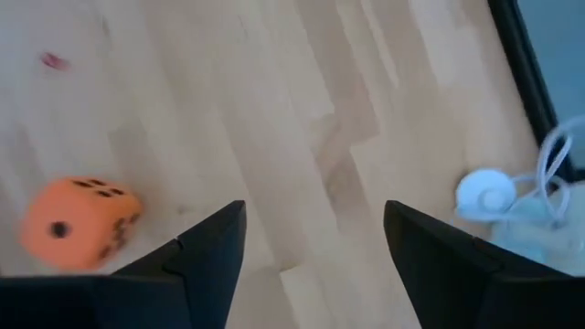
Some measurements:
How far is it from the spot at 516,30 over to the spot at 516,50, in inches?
I get 1.0 inches.
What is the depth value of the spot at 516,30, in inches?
14.8 inches from the camera.
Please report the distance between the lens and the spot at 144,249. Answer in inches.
14.7 inches, roughly.
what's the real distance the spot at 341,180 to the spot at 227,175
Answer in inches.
Roughly 5.8 inches.
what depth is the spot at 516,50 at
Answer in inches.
14.8 inches.
